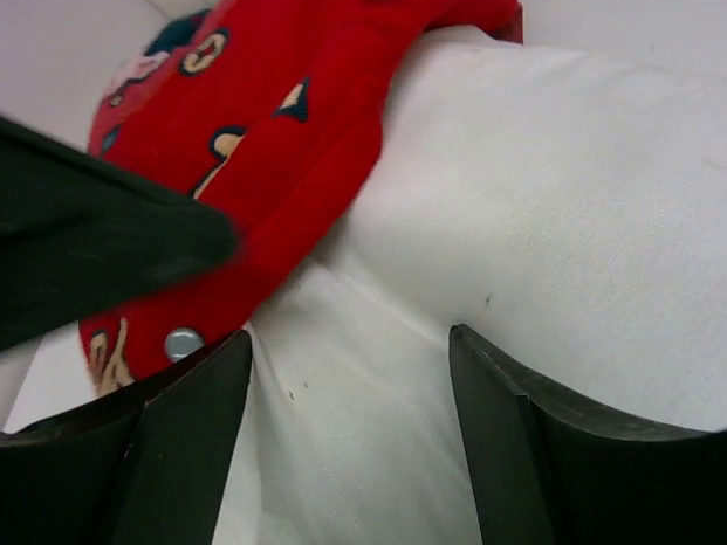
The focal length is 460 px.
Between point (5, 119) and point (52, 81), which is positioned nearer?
point (5, 119)

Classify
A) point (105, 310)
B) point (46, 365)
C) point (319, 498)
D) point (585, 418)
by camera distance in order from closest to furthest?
point (585, 418)
point (105, 310)
point (319, 498)
point (46, 365)

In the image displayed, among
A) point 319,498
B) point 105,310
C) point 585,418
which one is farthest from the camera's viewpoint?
point 319,498

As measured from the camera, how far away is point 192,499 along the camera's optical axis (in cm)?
9.8

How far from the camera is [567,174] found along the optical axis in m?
0.140

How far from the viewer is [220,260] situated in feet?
0.397

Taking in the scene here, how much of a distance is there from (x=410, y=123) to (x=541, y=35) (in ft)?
0.653

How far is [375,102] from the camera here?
0.165 meters

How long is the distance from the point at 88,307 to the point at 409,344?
0.303ft

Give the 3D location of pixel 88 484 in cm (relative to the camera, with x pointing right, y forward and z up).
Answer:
(-3.8, 6.2, -2.9)

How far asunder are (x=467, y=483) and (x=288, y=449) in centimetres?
6.0

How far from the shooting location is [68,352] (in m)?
0.563

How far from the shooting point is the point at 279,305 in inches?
6.82

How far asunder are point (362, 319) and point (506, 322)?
0.049m

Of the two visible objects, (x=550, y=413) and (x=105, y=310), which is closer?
(x=550, y=413)

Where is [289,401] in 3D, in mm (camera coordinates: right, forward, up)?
(-25, 160, -45)

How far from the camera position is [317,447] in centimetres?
15.1

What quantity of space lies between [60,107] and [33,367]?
13.73 inches

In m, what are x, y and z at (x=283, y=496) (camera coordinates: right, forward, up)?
(-0.027, 0.154, -0.075)

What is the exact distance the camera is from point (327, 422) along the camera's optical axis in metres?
0.152

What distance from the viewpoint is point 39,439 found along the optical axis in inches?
2.48
